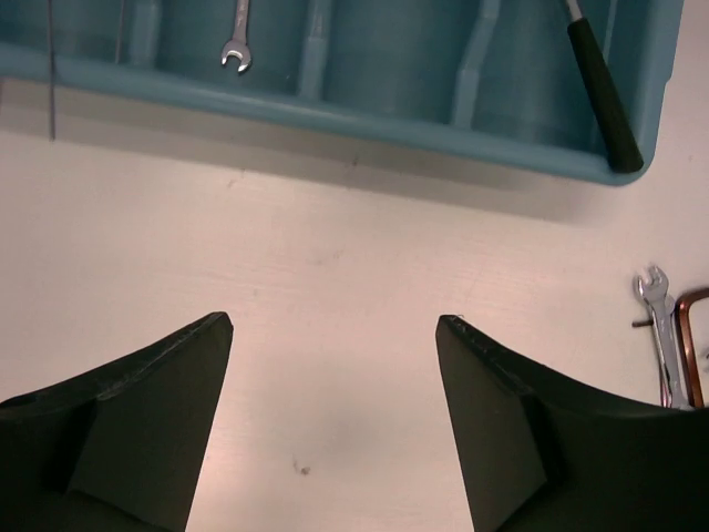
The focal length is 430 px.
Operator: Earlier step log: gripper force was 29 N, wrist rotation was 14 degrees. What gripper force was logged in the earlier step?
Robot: The logged gripper force was 29 N.
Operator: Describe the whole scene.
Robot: A blue tray with divided sections sits at the top of a pale, slightly marked surface, with a wrench and a black-handled tool among the things in it. More metal items, including a wrench and a copper-coloured bent piece, lie at the right edge. Two dark gripper fingers reach in from the bottom corners.
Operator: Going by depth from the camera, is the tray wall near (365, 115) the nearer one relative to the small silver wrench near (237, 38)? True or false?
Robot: True
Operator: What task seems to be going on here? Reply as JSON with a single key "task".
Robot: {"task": "sorting hand tools into a tray"}
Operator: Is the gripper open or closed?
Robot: It is open.
